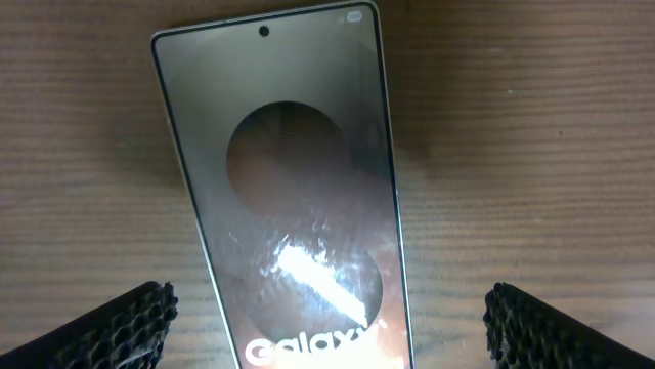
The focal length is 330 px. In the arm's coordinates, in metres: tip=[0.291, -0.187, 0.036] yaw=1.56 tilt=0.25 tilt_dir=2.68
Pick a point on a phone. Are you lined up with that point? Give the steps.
Phone: pixel (273, 82)
Spot straight below the gripper: (317, 252)
Gap right in the image ≈ -0.015 m
Gap up in the image ≈ 0.063 m
Image right, in the arm's axes = (cos(yaw), sin(yaw)) = (cos(1.56), sin(1.56)) = (0.011, 1.000)
Image up, in the arm's axes = (-sin(yaw), cos(yaw)) = (-1.000, 0.011)
Move = gap right * image right + gap up * image up = -0.015 * (0.011, 1.000) + 0.063 * (-1.000, 0.011) = (-0.063, -0.014) m
Target = tip + move = (0.291, -0.187) + (-0.063, -0.014) = (0.228, -0.201) m
Distance to move = sqrt((-0.063)^2 + (-0.014)^2) = 0.065 m
Lined up (within 0.02 m)? 0.065 >= 0.02, so no
